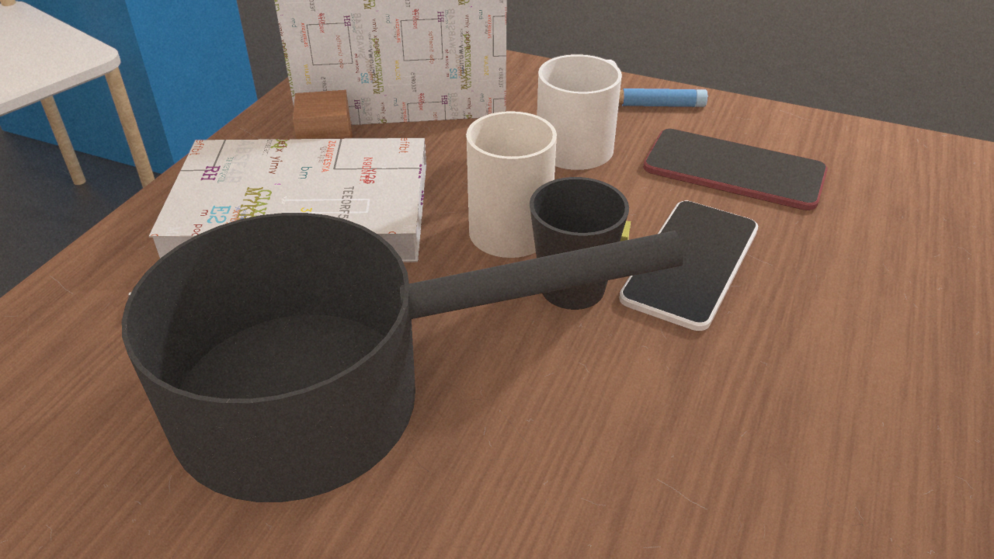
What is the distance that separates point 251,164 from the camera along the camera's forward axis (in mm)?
730

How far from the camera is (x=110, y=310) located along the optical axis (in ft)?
2.07

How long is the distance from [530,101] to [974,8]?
2694mm

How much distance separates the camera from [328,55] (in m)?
0.79

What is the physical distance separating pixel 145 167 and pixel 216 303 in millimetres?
1319

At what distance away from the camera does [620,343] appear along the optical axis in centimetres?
60.5

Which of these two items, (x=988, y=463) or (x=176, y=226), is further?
(x=176, y=226)

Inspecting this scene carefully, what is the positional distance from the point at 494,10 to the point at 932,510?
54.7 cm

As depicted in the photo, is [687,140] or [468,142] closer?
[468,142]

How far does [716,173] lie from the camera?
2.485ft

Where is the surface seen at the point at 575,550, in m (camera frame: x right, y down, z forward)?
(0.045, 0.157, 0.479)

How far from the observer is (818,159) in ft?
2.59

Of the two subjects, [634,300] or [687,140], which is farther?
[687,140]

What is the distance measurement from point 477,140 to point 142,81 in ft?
5.01

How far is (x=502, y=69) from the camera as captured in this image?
815 millimetres

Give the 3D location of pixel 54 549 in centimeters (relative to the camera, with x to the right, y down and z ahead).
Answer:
(-25.6, 15.6, 47.9)

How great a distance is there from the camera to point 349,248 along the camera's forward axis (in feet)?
1.88
